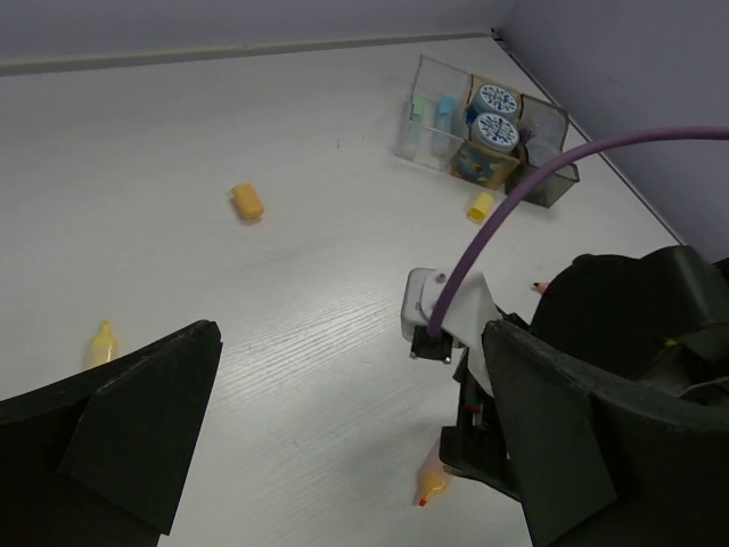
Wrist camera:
How much extra distance from the camera does the point at (646, 70) have compared with the point at (196, 169)? -> The point at (646, 70) sits 20.7 cm further back.
Give the 3D distance separating the point at (9, 337) and the point at (646, 247). -> The distance is about 78.2 cm.
Report the depth value at the point at (207, 62). -> It's roughly 59.6 cm from the lens.
Using depth, how far is the point at (207, 62) from the point at (196, 169)? -> It comes to 19.5 cm.
I need to know if the point at (9, 337) is closer than 70 cm to the camera. True or false? -> True
In this picture, how far from the camera is the point at (646, 247)? -> Roughly 66.6 cm.
Check whether the distance from the camera to the point at (232, 394) is below 60 cm. True or false? -> True
